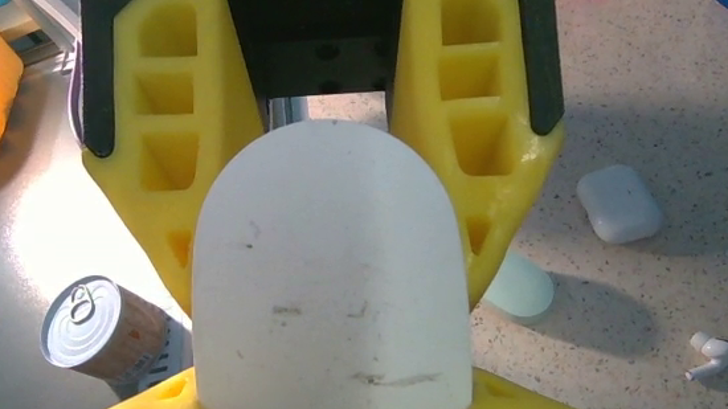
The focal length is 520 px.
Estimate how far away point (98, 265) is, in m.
0.52
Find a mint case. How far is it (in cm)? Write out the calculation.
Pixel: (523, 287)
Edge pixels: (508, 318), (536, 265)
Apparent span = √((536 - 508)² + (318 - 265)²) = 60 px
Actual span ≈ 4.2 cm
Distance from the camera = focal length · actual span / apparent span = 520 · 4.2 / 60 = 36.4 cm
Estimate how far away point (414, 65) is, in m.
0.09
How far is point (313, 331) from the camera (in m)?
0.07
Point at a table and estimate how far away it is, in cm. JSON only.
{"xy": [649, 56], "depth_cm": 44.4}
